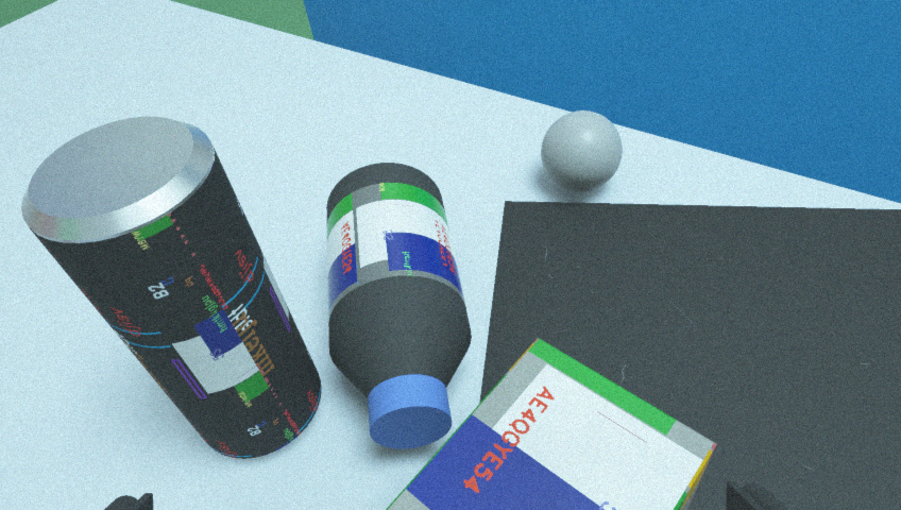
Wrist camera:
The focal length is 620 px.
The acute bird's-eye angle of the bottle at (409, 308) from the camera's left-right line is 81 degrees.
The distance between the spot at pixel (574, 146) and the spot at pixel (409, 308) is 13.6 cm.
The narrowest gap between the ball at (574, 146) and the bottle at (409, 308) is 6.1 cm.
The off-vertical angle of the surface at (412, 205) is 60 degrees.
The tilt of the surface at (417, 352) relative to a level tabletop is 39 degrees.
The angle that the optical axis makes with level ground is 46 degrees.
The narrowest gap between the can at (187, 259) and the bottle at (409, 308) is 1.0 cm.
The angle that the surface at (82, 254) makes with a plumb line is 0 degrees.
